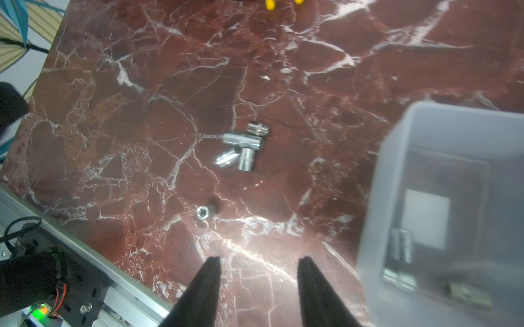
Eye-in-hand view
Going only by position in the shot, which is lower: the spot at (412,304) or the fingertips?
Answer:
the spot at (412,304)
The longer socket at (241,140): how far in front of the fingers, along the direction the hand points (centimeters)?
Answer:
14.7
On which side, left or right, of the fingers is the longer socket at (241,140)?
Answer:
left
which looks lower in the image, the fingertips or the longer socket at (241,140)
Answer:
the fingertips
